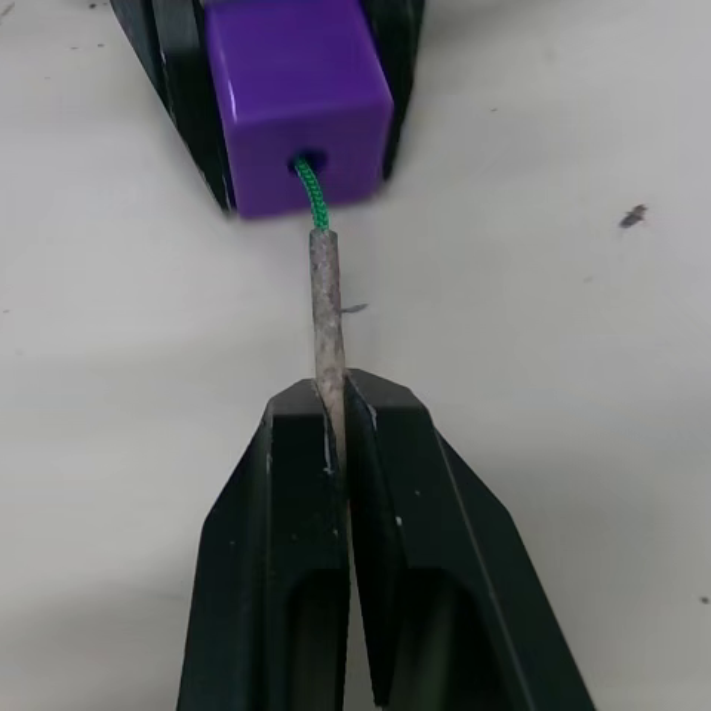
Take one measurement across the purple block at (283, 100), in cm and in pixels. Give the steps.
True span ≈ 2.9 cm
Opposite edges: (220, 111), (386, 84)
Apparent span = √((386 − 220)² + (111 − 84)²) = 168 px
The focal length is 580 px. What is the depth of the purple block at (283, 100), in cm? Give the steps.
Depth = focal length × true span / apparent span = 580 × 2.9 / 168 = 10.0 cm
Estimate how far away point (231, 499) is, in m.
0.07
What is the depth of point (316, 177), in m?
0.11
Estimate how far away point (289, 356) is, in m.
0.11
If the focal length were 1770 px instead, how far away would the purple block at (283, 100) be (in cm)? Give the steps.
Depth = focal length × true span / apparent span = 1770 × 2.9 / 168 = 30.6 cm
